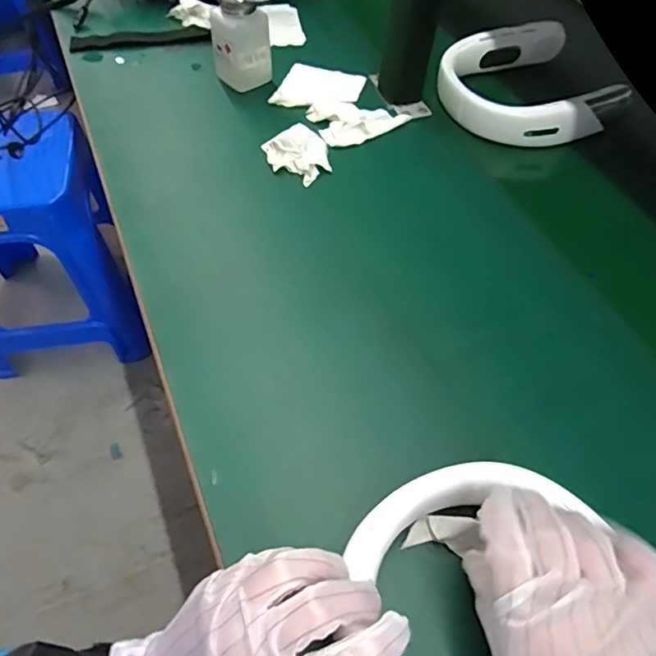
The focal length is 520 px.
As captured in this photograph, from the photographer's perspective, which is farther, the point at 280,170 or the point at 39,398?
the point at 39,398

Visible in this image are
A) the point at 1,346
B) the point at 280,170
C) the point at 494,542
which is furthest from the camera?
the point at 1,346

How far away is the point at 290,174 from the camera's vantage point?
0.558 metres

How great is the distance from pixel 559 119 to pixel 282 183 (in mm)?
326

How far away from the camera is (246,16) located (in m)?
0.588

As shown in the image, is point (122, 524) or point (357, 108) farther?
point (122, 524)

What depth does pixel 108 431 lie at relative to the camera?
1.167 meters

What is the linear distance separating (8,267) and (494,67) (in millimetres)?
1318

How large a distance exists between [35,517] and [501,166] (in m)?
1.074

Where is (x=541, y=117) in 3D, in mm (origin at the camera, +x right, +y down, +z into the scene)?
(244, -240, 598)

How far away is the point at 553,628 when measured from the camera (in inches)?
9.55

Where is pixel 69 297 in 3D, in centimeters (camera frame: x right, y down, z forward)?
(-71.2, -8.3, 144.0)

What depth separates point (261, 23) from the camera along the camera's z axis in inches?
23.71

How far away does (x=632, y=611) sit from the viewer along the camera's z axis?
0.246 metres

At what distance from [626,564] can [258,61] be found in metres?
0.607

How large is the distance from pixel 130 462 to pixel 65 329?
13.06 inches

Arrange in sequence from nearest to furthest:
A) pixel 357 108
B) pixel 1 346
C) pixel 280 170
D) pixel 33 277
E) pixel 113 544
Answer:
1. pixel 280 170
2. pixel 357 108
3. pixel 113 544
4. pixel 1 346
5. pixel 33 277

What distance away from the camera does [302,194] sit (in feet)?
1.850

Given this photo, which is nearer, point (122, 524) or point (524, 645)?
point (524, 645)

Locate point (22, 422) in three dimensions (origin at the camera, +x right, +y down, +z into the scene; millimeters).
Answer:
(-697, 215, 1194)

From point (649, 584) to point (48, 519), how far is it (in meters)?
1.104

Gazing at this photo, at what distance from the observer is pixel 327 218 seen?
22.92 inches

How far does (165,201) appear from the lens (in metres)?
0.566
